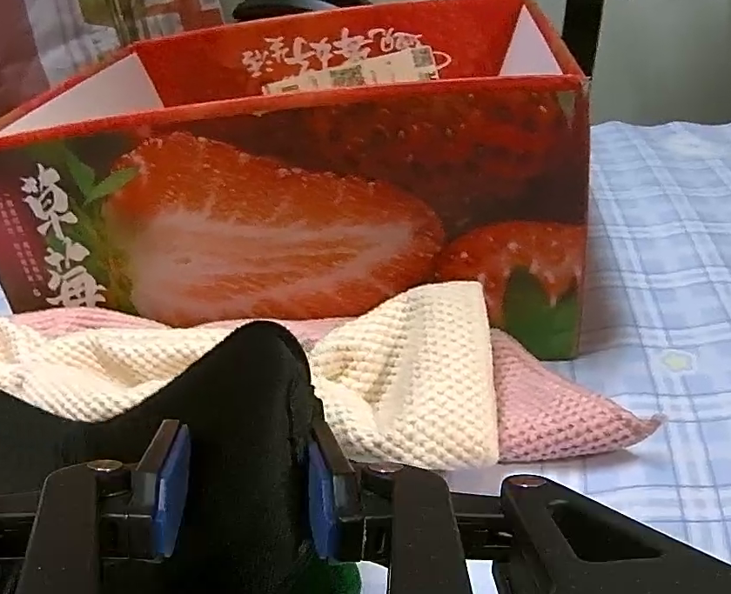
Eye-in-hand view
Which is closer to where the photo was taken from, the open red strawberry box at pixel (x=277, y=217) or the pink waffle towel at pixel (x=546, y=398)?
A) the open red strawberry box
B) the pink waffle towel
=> B
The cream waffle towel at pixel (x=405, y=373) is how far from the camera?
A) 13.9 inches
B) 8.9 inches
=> B
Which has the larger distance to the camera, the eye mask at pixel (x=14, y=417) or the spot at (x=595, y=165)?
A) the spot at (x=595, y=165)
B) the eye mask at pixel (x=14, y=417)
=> A
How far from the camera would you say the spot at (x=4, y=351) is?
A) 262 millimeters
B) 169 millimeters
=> A
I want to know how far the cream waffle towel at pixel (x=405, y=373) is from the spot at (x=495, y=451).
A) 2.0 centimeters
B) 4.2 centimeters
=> B
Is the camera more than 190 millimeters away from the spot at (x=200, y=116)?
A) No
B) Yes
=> B
